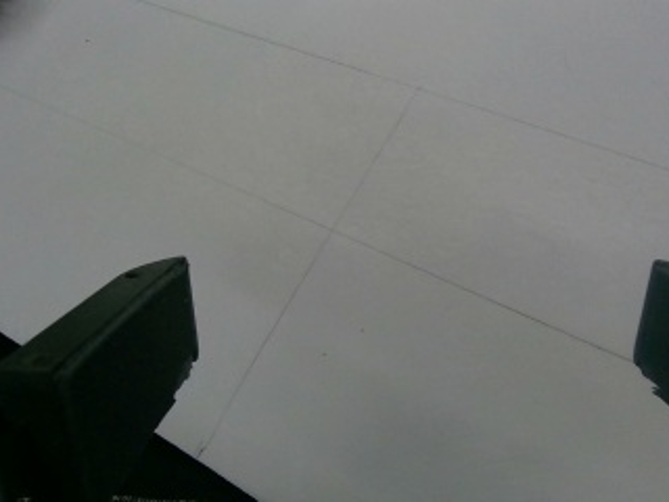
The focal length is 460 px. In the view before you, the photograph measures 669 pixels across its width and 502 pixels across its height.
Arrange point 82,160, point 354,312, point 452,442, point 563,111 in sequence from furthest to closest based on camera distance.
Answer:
point 82,160 > point 563,111 > point 354,312 > point 452,442

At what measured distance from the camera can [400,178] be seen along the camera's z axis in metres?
0.219

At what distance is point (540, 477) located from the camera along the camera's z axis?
0.522ft

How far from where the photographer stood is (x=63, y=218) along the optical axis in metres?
0.241

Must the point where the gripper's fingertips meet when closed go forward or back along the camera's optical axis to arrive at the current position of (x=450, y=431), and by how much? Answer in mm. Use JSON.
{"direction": "forward", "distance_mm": 59}

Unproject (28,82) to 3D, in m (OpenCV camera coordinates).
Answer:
(-0.183, -0.101, 0.287)

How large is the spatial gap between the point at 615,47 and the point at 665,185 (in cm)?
8.7

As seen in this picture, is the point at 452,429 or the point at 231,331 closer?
the point at 452,429

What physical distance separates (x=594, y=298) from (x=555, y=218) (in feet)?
0.129

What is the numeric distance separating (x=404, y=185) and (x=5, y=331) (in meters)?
0.196

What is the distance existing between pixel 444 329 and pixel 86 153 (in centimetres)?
21.1

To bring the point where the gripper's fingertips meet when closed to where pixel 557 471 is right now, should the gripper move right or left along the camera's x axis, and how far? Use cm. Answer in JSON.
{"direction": "right", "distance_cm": 6.3}

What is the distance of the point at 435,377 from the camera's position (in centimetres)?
18.0

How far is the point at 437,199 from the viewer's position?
0.694ft

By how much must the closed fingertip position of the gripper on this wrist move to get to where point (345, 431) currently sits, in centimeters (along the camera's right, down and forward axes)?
(-1.3, 6.4, 6.6)

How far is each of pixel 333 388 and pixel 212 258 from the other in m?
0.084

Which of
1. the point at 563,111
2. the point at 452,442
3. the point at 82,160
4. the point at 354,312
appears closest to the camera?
the point at 452,442

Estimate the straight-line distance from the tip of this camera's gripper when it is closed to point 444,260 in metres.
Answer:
0.093

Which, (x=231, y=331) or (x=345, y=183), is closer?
(x=231, y=331)

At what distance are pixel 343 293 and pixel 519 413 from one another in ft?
0.281

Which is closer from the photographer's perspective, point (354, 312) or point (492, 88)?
point (354, 312)

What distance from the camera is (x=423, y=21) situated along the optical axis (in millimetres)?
259

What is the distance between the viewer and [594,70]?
22.7 centimetres

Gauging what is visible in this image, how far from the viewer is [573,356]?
174 millimetres

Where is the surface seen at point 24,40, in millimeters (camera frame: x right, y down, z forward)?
(-196, -133, 304)

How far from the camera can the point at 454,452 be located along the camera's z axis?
0.168 metres

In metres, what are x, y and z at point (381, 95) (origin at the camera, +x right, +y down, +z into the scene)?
(0.026, -0.083, 0.242)
